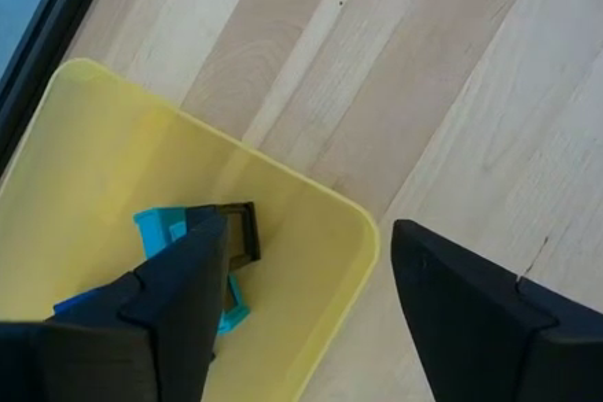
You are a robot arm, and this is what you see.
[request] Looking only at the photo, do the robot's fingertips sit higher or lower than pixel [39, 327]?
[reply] The robot's fingertips are higher in the photo.
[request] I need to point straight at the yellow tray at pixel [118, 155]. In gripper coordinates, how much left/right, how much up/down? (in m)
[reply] The gripper should go 0.109 m to the left and 0.042 m down.
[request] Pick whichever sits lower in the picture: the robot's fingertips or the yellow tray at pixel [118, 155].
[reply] The robot's fingertips are lower in the picture.
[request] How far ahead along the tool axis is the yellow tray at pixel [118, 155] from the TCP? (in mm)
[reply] 180 mm along the approach axis.
